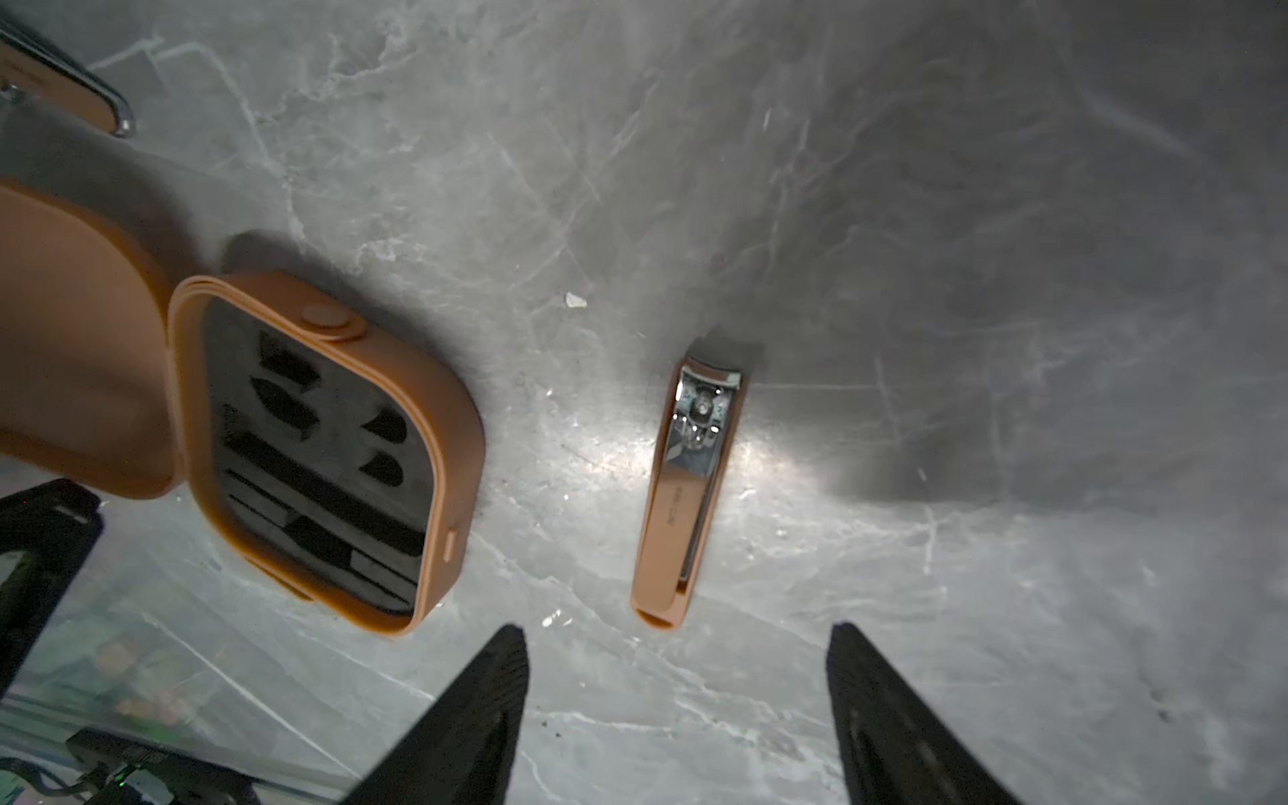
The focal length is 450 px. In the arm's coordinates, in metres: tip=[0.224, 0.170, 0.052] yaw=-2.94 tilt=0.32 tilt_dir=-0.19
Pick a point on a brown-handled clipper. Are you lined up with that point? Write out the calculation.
Brown-handled clipper: pixel (695, 437)
Where the gripper would land: (700, 529)
Gap right in the image ≈ -0.003 m
Gap up in the image ≈ 0.026 m
Image right, in the arm's axes = (cos(yaw), sin(yaw)) = (cos(-2.94), sin(-2.94)) = (-0.980, -0.200)
Image up, in the arm's axes = (-sin(yaw), cos(yaw)) = (0.200, -0.980)
Move = gap right * image right + gap up * image up = -0.003 * (-0.980, -0.200) + 0.026 * (0.200, -0.980) = (0.008, -0.025) m
Target = tip + move = (0.224, 0.170) + (0.008, -0.025) = (0.232, 0.145) m
Distance to move = sqrt(0.008^2 + (-0.025)^2) = 0.026 m
Lined up (within 0.02 m)? 0.026 >= 0.02, so no
